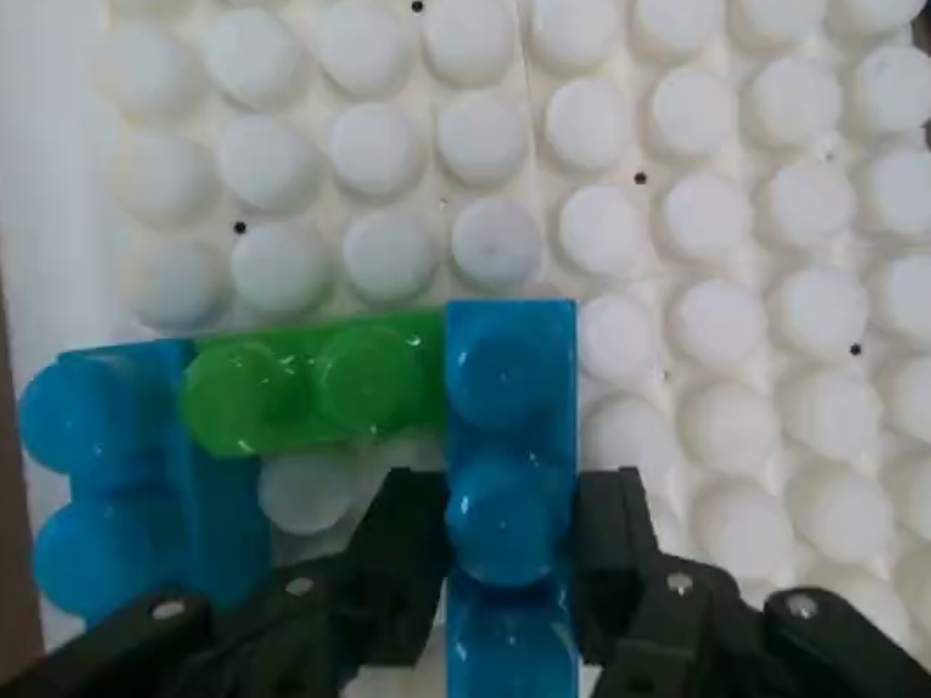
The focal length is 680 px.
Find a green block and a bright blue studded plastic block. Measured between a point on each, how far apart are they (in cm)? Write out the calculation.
Green block: at (363, 377), depth ≈ 15.6 cm
Bright blue studded plastic block: at (511, 348), depth ≈ 13.0 cm
Gap in the image plane ≈ 3.7 cm
Depth gap = 15.6 - 13.0 = 2.6 cm
Straight-line distance = sqrt(gap in the image plane^2 + depth gap^2) = sqrt(3.7^2 + 2.6^2) = 4.5 cm
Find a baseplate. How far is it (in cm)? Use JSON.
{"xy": [772, 307], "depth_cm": 20.6}
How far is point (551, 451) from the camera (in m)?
0.133
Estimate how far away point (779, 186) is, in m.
0.201
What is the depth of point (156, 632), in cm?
8.7
